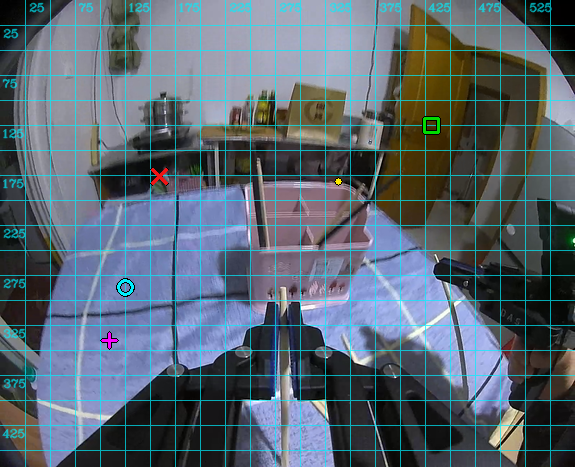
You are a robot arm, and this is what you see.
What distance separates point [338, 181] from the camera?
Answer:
1.606 m
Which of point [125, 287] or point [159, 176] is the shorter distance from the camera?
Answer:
Point [125, 287]
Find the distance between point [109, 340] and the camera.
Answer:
0.210 m
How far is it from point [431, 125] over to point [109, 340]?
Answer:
1.986 m
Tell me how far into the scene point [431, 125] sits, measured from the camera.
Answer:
1.195 m
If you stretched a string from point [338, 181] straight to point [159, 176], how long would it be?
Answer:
1.259 m
